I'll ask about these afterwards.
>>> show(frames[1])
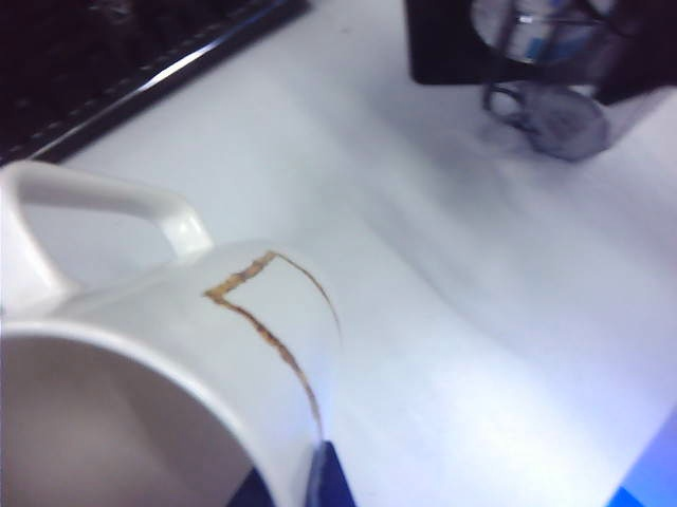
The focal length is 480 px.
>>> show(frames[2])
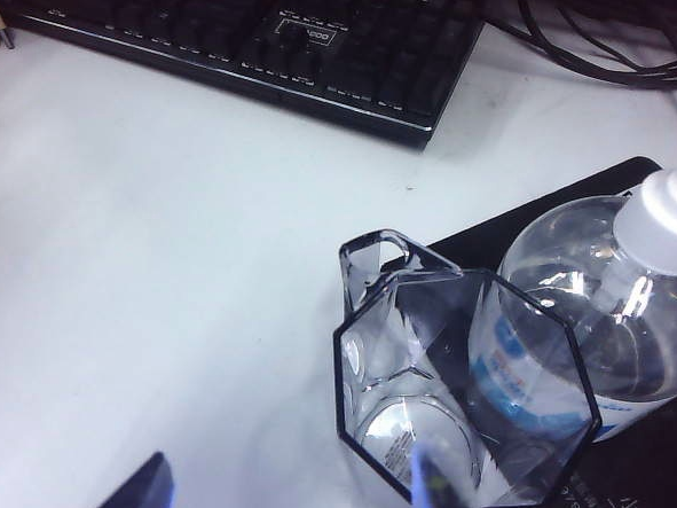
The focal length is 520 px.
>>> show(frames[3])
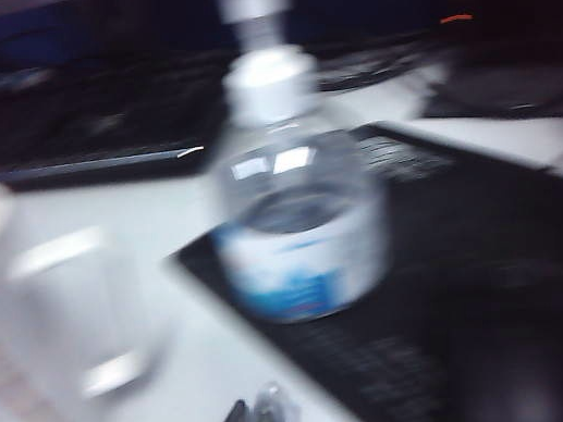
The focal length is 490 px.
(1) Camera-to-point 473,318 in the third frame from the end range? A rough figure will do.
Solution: Roughly 27 cm.
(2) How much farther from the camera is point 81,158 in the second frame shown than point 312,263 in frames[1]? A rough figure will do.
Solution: 7 cm.
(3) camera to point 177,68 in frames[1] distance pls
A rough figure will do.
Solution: Roughly 30 cm.
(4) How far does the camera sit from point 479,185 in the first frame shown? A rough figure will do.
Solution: Roughly 30 cm.
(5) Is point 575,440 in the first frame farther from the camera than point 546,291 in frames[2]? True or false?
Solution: True.
